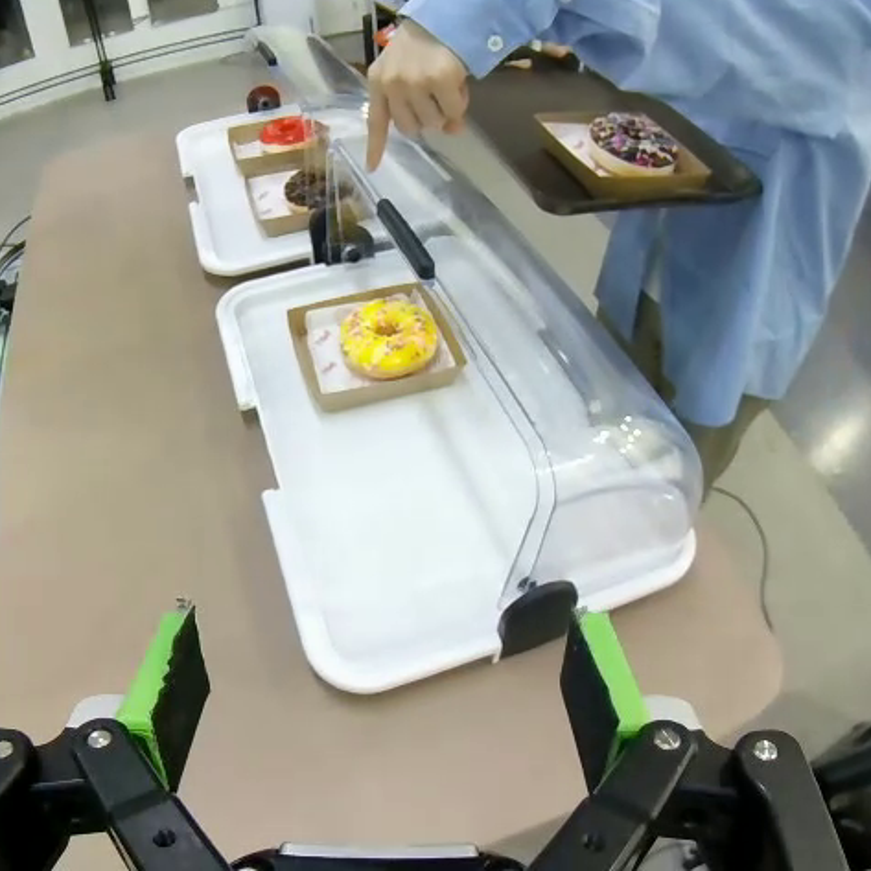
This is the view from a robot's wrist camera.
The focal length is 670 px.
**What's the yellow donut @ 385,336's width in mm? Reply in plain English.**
The yellow donut @ 385,336 has a width of 92 millimeters.

